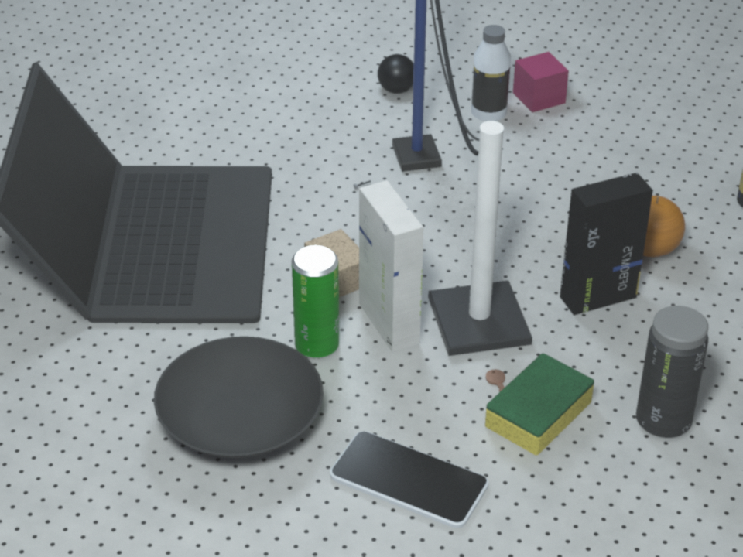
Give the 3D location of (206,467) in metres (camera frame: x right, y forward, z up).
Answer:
(-0.180, 1.685, -0.206)

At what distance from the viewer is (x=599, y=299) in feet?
6.148

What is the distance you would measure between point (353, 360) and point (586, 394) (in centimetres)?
27.5

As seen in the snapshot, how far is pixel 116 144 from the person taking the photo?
2141mm

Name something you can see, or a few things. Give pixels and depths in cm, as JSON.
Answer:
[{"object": "can", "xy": [316, 301], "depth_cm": 175.3}, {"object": "key", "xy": [496, 378], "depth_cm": 178.6}]

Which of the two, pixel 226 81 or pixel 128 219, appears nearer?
pixel 128 219

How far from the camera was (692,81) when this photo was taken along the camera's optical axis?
226.5 centimetres

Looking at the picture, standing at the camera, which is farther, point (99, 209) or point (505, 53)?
point (505, 53)

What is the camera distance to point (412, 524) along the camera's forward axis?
63.98 inches

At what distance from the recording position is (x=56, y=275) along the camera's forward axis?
5.963 feet

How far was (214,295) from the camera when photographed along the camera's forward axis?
1883mm

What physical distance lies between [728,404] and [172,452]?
2.060 feet

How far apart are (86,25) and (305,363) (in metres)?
0.867

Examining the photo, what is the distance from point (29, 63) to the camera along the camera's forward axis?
2297 mm

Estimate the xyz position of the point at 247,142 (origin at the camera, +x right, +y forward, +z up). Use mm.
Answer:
(-172, 2145, 188)

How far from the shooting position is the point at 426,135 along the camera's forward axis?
6.999 feet

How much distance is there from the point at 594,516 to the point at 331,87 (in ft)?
2.828
